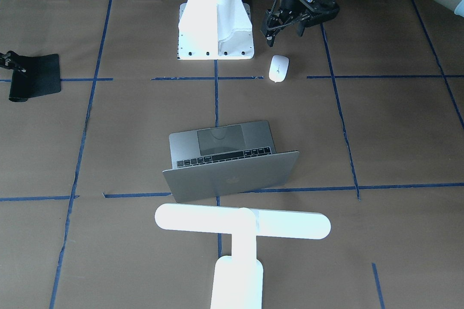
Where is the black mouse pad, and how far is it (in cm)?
(37, 75), 96.8 cm
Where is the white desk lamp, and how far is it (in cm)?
(237, 277), 42.3 cm
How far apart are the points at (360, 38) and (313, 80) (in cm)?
28.0
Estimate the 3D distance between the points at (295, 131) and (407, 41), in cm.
60.1
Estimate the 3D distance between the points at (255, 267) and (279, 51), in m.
0.836
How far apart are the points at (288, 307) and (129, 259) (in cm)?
41.3
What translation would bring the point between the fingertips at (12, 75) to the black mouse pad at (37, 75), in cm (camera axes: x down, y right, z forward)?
-1.3, 4.0, 5.2
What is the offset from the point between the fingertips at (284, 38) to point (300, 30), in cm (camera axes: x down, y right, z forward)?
-2.0, 4.2, -0.5
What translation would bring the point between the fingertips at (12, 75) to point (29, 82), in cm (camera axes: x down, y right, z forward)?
1.1, 2.2, 4.2
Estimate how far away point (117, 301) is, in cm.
71.3
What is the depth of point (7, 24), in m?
1.061
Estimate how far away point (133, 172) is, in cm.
84.9
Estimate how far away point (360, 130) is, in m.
0.942
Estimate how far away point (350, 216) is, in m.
0.822
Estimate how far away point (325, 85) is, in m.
1.008
